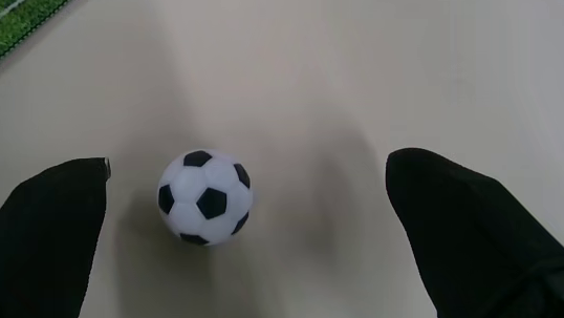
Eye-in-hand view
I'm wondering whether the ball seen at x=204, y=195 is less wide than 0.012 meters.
no
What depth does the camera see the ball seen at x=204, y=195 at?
approx. 9.6 centimeters
